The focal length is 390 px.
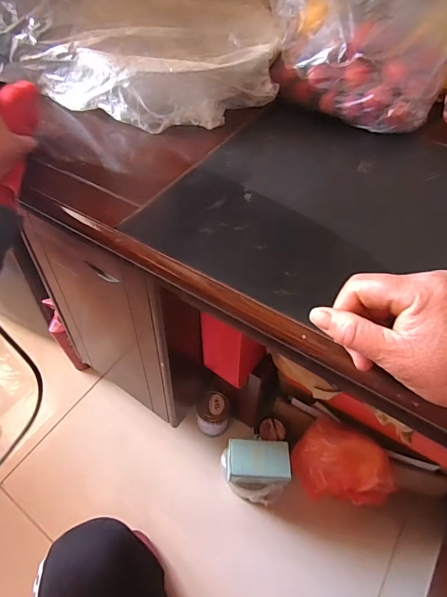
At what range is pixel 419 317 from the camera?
0.817 ft

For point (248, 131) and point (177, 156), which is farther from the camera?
point (248, 131)

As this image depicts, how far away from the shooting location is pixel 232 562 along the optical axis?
3.061 ft

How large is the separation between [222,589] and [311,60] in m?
1.043

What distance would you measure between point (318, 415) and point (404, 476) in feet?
0.691

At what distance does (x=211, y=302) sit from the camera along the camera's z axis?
35.4 cm

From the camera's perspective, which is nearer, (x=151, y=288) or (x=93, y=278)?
(x=151, y=288)

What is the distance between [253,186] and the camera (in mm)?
442

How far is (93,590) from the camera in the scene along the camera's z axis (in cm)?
43.0

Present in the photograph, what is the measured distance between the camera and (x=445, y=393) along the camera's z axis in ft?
0.817

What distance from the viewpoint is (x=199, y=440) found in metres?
1.035

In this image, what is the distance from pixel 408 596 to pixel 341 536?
0.724ft

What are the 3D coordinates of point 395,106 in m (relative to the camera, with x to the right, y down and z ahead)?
(0.204, -0.232, 0.482)

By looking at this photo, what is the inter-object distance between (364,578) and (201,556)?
0.354 m

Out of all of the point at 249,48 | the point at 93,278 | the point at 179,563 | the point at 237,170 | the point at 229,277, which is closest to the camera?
the point at 229,277

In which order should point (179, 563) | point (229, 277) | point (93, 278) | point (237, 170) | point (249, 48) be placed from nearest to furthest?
point (229, 277)
point (237, 170)
point (249, 48)
point (93, 278)
point (179, 563)

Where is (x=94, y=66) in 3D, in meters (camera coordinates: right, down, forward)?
(-0.166, -0.299, 0.477)

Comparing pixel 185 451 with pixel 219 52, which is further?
pixel 185 451

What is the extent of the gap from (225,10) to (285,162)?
1.012 ft

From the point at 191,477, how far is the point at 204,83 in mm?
900

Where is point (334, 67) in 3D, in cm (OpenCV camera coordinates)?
(13.2, -27.8, 47.4)

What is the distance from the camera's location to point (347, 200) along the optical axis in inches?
16.56

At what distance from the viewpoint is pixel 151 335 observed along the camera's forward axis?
656 millimetres
